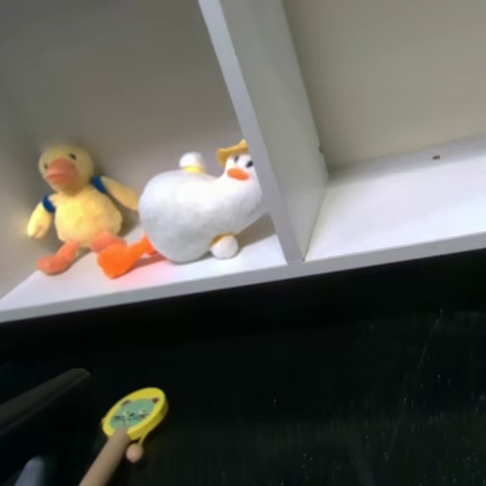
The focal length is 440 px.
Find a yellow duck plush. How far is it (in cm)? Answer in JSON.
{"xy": [81, 204], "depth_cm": 45.0}
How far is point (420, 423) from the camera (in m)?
0.279
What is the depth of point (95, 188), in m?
0.465
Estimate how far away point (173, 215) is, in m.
0.345
